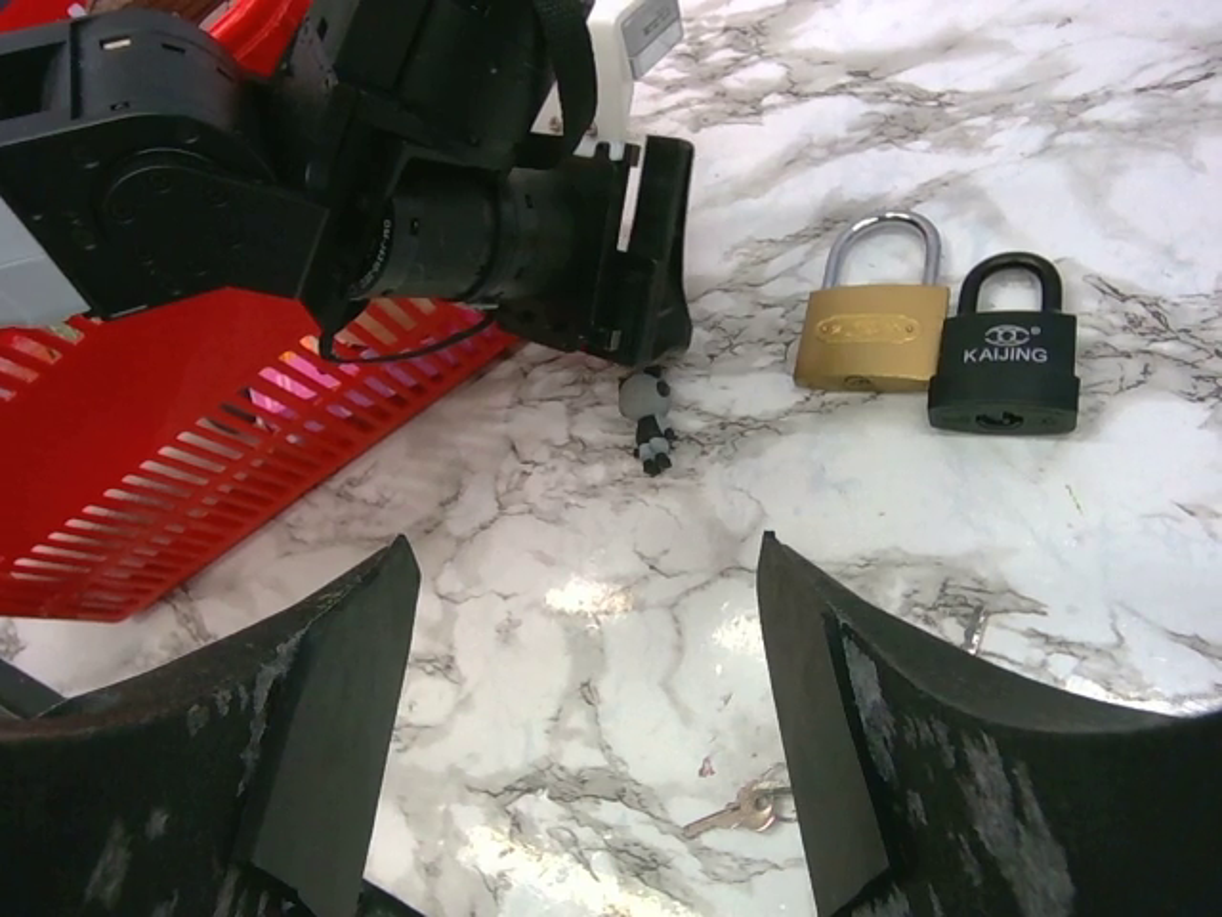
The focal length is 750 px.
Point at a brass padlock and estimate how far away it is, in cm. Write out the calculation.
Location: (871, 335)
Edges: (817, 291), (944, 316)
Span in the image = sqrt((944 - 817)^2 + (316 - 291)^2) = 129 px
Real span: about 6.2 cm
Depth = focal length * real span / span in the image = 750 * 6.2 / 129 = 36.0 cm
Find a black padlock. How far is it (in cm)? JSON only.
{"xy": [1003, 383], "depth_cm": 30.7}
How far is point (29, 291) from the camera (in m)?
0.207
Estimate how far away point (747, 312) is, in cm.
41.1
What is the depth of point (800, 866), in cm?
29.7
